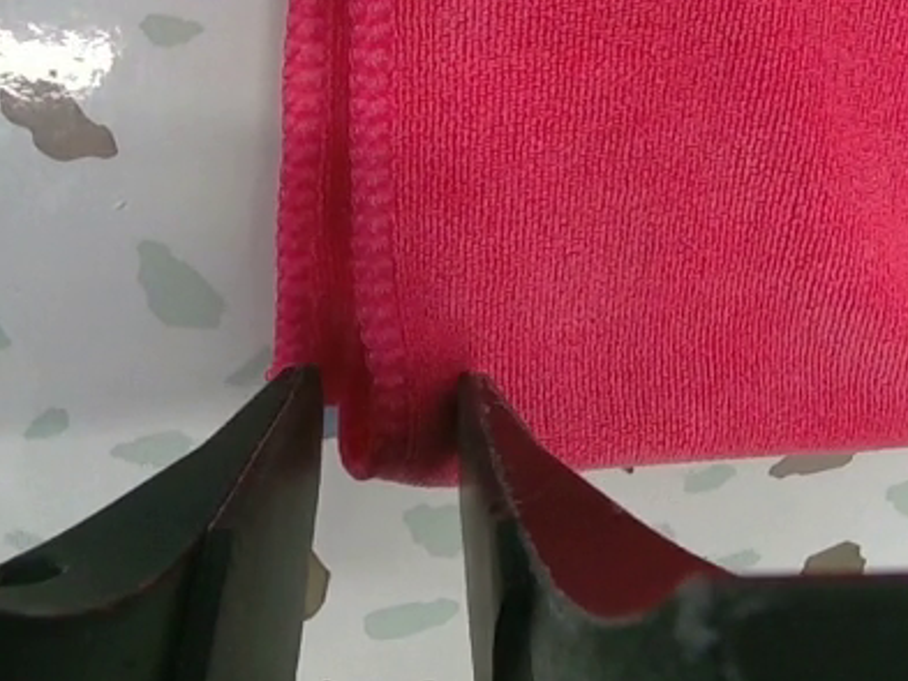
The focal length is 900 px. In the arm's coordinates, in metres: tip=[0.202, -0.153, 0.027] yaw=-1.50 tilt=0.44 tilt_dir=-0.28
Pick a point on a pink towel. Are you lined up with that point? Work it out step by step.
Pink towel: at (726, 26)
Where the gripper would land: (385, 389)
Offset right in the image ≈ 0.054 m
Offset up in the image ≈ 0.057 m
Image right, in the arm's axes = (cos(yaw), sin(yaw)) = (cos(-1.50), sin(-1.50)) = (0.071, -0.997)
Image up, in the arm's axes = (-sin(yaw), cos(yaw)) = (0.997, 0.071)
Move = offset right × image right + offset up × image up = 0.054 × (0.071, -0.997) + 0.057 × (0.997, 0.071) = (0.061, -0.050) m
Target = tip + move = (0.202, -0.153) + (0.061, -0.050) = (0.263, -0.203) m
Distance to move = √(0.061² + (-0.050)²) = 0.079 m
Lined up (within 0.02 m)? 0.079 ≥ 0.02, so no
